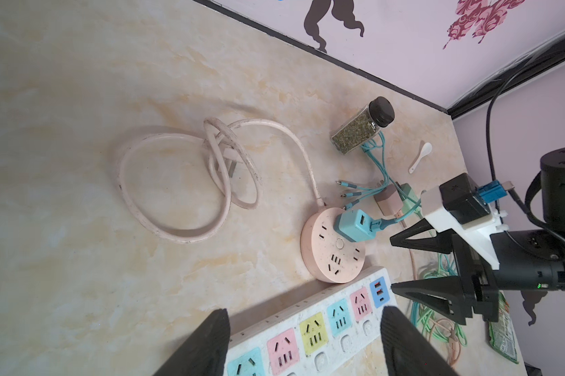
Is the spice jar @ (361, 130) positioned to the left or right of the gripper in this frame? right
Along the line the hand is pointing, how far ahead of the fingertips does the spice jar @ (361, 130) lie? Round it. 0.31 m
